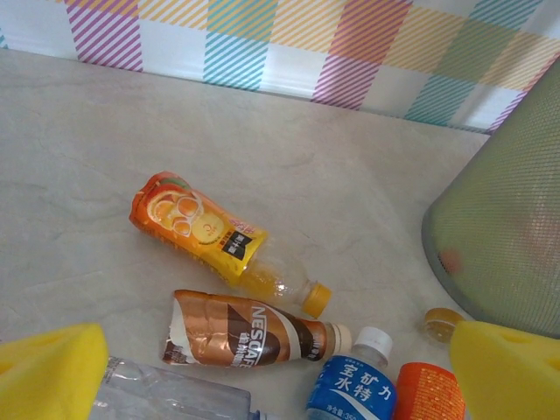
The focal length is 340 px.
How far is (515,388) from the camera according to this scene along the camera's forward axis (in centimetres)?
7.0

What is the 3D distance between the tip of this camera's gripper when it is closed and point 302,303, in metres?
0.229

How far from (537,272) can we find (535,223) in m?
0.048

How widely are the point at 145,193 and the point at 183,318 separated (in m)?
0.125

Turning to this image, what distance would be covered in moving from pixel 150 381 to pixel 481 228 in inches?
13.27

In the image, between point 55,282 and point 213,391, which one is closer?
point 213,391

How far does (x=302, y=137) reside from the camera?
50.0cm

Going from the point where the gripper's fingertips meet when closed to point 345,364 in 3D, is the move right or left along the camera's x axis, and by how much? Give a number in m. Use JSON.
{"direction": "right", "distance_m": 0.055}

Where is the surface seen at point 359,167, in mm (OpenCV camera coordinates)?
(120, -62, 491)

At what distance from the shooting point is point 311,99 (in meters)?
0.563

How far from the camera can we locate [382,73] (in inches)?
20.93

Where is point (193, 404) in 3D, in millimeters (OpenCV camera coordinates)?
(-57, 135, 238)

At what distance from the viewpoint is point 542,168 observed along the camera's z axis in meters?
0.285

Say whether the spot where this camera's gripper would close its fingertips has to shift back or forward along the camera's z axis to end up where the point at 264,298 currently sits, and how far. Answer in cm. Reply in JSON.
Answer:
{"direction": "forward", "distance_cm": 21.7}

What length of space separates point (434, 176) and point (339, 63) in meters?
0.223

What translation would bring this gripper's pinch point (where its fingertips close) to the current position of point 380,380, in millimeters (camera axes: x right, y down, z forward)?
(80, 95, 170)

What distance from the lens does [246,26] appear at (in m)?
0.463

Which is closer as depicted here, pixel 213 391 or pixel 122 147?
pixel 213 391

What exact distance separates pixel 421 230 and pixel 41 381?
0.450m

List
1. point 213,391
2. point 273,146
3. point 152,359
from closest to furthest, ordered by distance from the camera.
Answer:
point 213,391
point 152,359
point 273,146

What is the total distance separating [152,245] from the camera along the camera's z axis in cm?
35.2

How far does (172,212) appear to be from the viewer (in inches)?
12.34

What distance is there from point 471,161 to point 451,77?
0.747 feet

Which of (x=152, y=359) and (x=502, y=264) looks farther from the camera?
(x=502, y=264)

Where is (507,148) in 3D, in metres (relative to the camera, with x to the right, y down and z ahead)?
(0.222, -0.060, 0.323)

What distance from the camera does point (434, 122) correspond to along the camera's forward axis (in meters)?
0.615

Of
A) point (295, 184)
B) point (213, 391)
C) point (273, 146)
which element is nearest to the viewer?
point (213, 391)
